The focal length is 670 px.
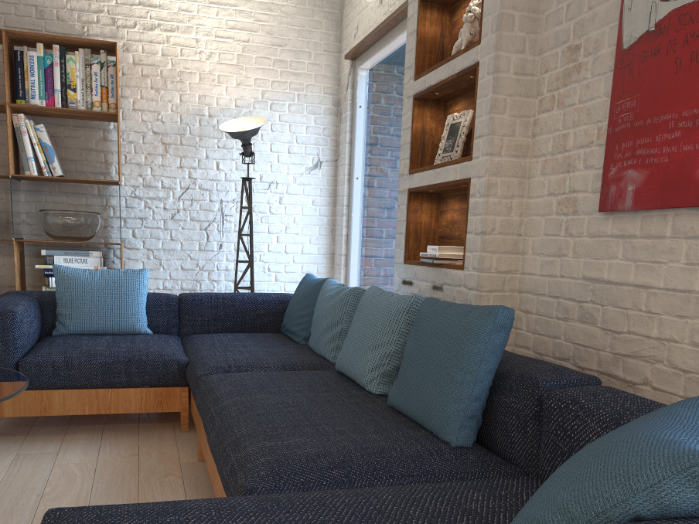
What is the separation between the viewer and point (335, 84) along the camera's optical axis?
5372mm

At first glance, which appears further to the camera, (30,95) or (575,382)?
(30,95)

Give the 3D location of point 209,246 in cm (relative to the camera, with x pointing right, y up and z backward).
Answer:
(-105, 11, -513)

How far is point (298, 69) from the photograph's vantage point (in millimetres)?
5284

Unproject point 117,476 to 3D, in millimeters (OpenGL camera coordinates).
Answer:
(-962, -879, -2668)

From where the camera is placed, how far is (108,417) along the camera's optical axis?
357 cm

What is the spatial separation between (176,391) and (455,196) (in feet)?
5.51

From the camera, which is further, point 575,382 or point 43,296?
point 43,296

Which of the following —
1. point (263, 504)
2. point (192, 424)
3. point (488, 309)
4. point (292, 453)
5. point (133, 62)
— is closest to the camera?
point (263, 504)

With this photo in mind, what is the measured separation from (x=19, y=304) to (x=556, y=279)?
259 cm

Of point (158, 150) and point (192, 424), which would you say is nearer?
point (192, 424)

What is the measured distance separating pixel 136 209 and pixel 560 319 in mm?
3454

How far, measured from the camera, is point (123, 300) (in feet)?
12.6

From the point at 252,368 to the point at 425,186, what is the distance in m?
1.18

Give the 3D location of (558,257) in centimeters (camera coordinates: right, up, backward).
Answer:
(76, 1, -251)

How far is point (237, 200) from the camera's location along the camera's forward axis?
5.18m

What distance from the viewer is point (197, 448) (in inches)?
117

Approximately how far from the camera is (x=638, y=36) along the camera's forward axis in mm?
2159

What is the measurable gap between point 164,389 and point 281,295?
3.92 feet

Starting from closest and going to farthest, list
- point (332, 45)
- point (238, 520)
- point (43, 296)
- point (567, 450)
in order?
1. point (238, 520)
2. point (567, 450)
3. point (43, 296)
4. point (332, 45)

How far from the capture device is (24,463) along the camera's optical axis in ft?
9.12

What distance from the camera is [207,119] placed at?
16.7ft

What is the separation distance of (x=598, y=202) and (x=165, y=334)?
269 cm
